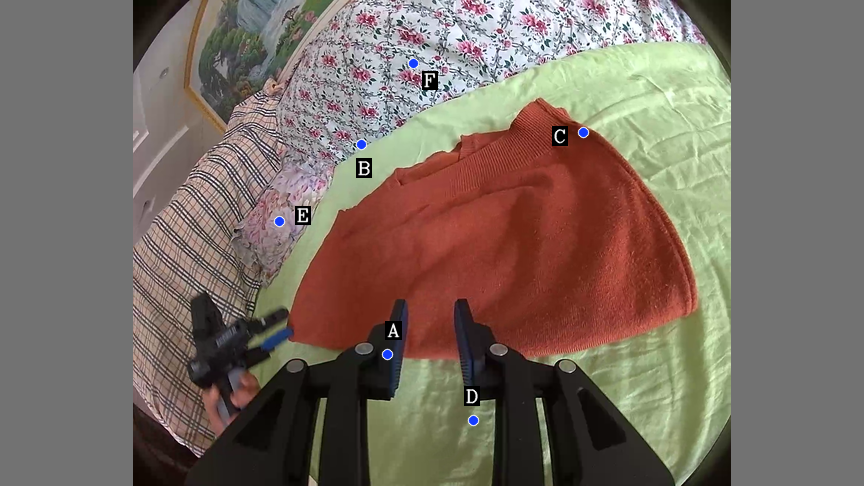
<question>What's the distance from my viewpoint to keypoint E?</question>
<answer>about 640 millimetres</answer>
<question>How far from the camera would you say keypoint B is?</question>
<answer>about 603 millimetres</answer>
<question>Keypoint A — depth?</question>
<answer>about 80 millimetres</answer>
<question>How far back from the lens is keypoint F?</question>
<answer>about 373 millimetres</answer>
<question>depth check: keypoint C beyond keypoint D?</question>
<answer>yes</answer>
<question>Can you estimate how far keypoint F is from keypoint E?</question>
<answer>about 614 millimetres</answer>
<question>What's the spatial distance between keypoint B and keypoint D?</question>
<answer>about 676 millimetres</answer>
